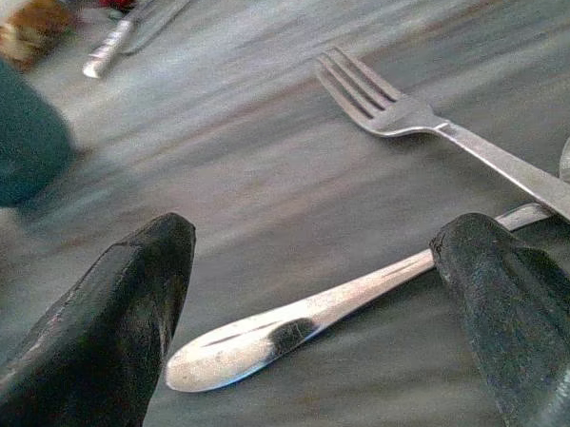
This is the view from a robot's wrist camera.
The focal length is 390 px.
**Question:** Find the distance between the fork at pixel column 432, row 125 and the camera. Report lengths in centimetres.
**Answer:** Approximately 13.3 cm

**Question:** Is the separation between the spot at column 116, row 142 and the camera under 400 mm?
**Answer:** Yes

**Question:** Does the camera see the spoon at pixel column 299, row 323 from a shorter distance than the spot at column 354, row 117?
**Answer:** Yes

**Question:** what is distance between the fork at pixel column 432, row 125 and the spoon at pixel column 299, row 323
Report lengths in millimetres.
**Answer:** Approximately 82 mm

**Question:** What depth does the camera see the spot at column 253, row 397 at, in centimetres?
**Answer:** Approximately 10.5 cm

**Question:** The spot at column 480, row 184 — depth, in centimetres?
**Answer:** Approximately 11.3 cm

